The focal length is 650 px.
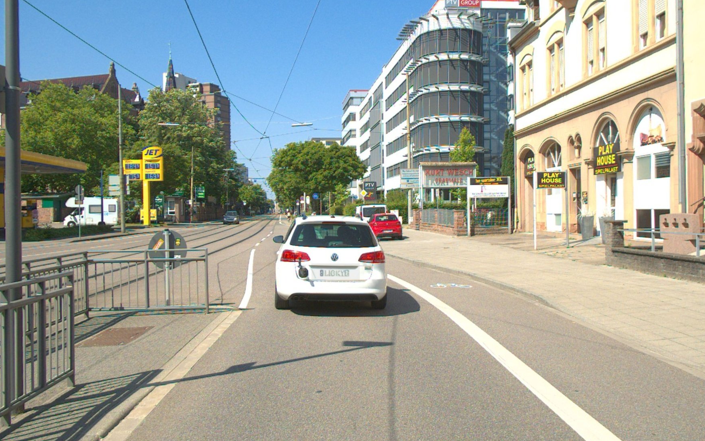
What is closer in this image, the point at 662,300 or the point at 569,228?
the point at 662,300

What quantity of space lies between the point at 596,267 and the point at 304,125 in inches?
1570

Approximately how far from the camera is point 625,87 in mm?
20869

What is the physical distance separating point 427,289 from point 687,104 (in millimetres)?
9995

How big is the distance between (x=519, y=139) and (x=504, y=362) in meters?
27.6

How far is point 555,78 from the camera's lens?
27564 mm

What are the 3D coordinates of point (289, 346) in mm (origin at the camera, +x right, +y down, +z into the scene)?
(-716, 1365, 7390)

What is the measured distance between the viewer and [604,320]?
9416mm

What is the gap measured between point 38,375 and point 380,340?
3.90m

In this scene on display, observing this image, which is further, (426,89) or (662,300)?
(426,89)

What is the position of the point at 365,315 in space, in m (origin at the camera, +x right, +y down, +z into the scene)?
(0.20, 1.34, 9.65)

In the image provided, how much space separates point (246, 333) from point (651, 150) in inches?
642

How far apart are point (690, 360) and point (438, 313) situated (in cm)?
372

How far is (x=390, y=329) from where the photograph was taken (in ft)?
27.9

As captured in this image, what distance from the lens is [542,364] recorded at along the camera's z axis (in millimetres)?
6474

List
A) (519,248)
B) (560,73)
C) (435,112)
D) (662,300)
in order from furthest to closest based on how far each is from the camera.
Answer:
(435,112) → (560,73) → (519,248) → (662,300)

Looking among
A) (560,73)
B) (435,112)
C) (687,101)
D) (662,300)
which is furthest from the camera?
(435,112)

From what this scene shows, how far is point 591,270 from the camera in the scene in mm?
14804

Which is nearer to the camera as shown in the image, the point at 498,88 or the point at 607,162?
the point at 607,162

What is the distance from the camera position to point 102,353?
720 cm

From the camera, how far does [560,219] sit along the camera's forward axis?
90.0 feet

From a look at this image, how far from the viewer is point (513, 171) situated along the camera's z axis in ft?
112

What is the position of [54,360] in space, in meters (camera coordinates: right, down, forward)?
(-2.43, 1.08, 5.30)
